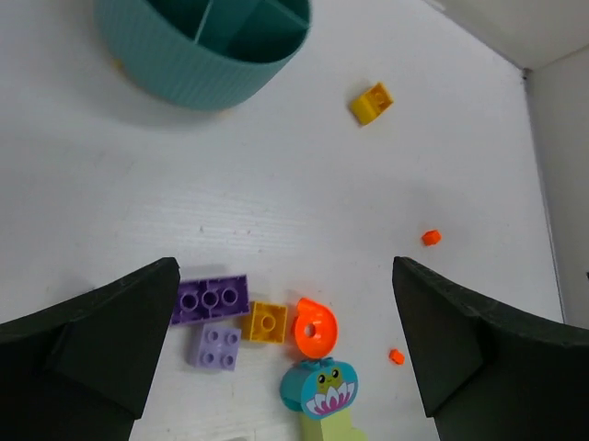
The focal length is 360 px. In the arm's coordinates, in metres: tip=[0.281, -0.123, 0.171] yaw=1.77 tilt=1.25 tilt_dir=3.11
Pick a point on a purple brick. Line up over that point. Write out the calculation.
Purple brick: pixel (212, 299)
Going straight down, the gripper lands at: (183, 294)
Offset right in the image ≈ 0.024 m
Offset up in the image ≈ -0.002 m
Image right, in the arm's axes = (cos(yaw), sin(yaw)) = (cos(1.77), sin(1.77)) = (-0.198, 0.980)
Image up, in the arm's axes = (-sin(yaw), cos(yaw)) = (-0.980, -0.198)
Move = offset right × image right + offset up × image up = 0.024 × (-0.198, 0.980) + (-0.002) × (-0.980, -0.198) = (-0.003, 0.024) m
Goal = tip + move = (0.281, -0.123) + (-0.003, 0.024) = (0.278, -0.099) m
Length of the move = √((-0.003)² + 0.024²) = 0.024 m
Lined up already (within 0.02 m)? 0.024 ≥ 0.02, so no
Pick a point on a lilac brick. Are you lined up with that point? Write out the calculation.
Lilac brick: pixel (215, 346)
Going straight down, the gripper lands at: (183, 294)
Offset right in the image ≈ 0.028 m
Offset up in the image ≈ -0.037 m
Image right, in the arm's axes = (cos(yaw), sin(yaw)) = (cos(1.77), sin(1.77)) = (-0.198, 0.980)
Image up, in the arm's axes = (-sin(yaw), cos(yaw)) = (-0.980, -0.198)
Move = offset right × image right + offset up × image up = 0.028 × (-0.198, 0.980) + (-0.037) × (-0.980, -0.198) = (0.031, 0.035) m
Goal = tip + move = (0.281, -0.123) + (0.031, 0.035) = (0.312, -0.088) m
Length of the move = √(0.031² + 0.035²) = 0.047 m
Lined up (within 0.02 m)? 0.047 ≥ 0.02, so no
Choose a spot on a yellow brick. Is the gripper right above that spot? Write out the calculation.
Yellow brick: pixel (266, 322)
Going straight down, the gripper lands at: (183, 294)
Offset right in the image ≈ 0.074 m
Offset up in the image ≈ -0.019 m
Image right, in the arm's axes = (cos(yaw), sin(yaw)) = (cos(1.77), sin(1.77)) = (-0.198, 0.980)
Image up, in the arm's axes = (-sin(yaw), cos(yaw)) = (-0.980, -0.198)
Move = offset right × image right + offset up × image up = 0.074 × (-0.198, 0.980) + (-0.019) × (-0.980, -0.198) = (0.004, 0.076) m
Goal = tip + move = (0.281, -0.123) + (0.004, 0.076) = (0.285, -0.047) m
Length of the move = √(0.004² + 0.076²) = 0.076 m
Lined up (within 0.02 m)? 0.076 ≥ 0.02, so no
